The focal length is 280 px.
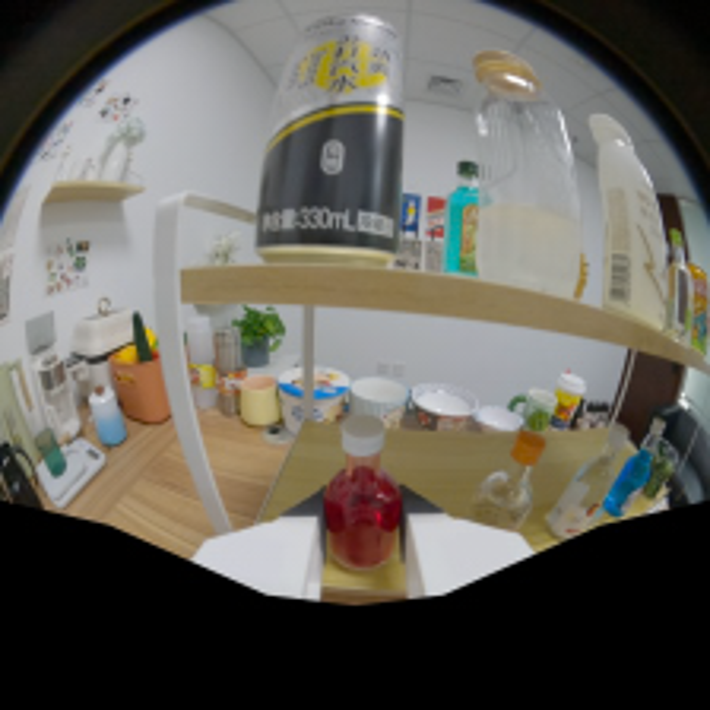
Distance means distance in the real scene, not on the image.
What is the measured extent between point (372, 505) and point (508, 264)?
10.7 cm

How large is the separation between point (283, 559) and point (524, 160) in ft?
0.528

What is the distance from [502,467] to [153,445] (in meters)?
0.590

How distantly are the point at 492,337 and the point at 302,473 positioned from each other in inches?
78.13

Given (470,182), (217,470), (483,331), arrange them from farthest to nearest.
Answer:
(483,331) → (217,470) → (470,182)

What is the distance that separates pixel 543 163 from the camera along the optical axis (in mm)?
65

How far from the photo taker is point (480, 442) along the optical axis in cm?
28.1

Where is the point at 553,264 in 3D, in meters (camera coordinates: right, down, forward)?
(0.074, -0.035, 0.079)

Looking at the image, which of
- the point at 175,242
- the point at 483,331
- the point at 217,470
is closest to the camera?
the point at 175,242

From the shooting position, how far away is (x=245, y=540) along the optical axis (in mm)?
70

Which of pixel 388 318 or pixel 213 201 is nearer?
pixel 213 201

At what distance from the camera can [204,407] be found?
584 mm

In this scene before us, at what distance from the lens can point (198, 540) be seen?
10.29 inches

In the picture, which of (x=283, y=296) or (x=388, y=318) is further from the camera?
(x=388, y=318)

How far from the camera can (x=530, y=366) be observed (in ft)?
6.297

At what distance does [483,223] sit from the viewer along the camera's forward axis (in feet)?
0.312

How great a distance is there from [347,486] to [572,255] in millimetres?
132

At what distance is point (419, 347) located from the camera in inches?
76.58

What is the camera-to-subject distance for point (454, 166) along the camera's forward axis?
1528 millimetres

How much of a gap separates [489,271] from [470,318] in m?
0.043

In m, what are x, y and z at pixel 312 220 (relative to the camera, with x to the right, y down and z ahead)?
(-0.013, -0.041, 0.075)

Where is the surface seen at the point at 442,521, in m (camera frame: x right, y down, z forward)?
(0.032, 0.060, 0.084)

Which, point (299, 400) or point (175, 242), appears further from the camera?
point (299, 400)
